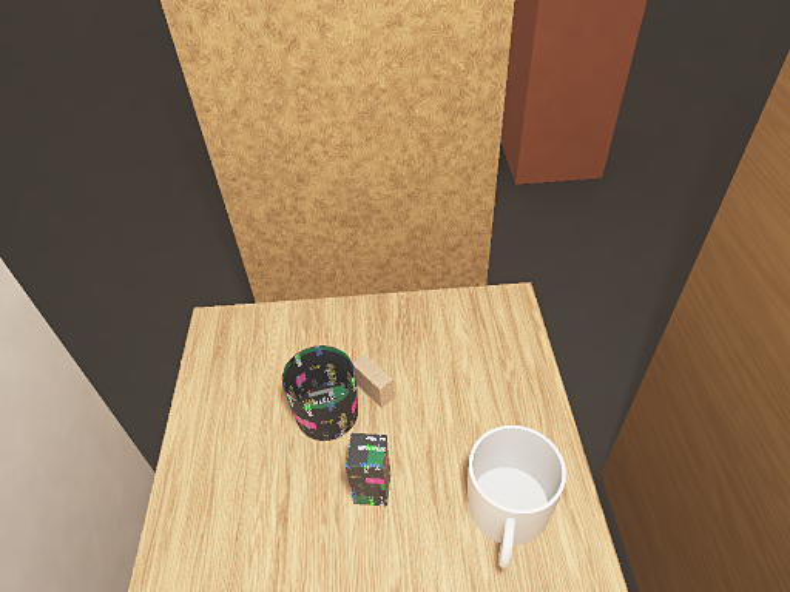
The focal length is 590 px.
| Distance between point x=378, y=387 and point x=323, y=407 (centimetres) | 9 cm |
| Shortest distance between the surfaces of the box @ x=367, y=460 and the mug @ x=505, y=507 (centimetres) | 9 cm |
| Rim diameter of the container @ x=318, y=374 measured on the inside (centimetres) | 8 cm |
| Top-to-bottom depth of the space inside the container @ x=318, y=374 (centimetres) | 8 cm |
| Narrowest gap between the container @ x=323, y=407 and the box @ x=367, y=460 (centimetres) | 5 cm |
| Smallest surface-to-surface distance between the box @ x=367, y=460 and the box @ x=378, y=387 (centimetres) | 9 cm |
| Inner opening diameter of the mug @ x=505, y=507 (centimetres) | 9 cm |
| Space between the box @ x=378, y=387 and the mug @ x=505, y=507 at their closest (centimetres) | 15 cm |
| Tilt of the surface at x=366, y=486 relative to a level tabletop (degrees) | 90° |
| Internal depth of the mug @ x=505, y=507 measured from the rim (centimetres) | 8 cm |
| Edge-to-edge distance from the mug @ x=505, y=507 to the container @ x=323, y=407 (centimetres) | 16 cm |
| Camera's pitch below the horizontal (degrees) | 47° |
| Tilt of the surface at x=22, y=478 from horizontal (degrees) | 90° |
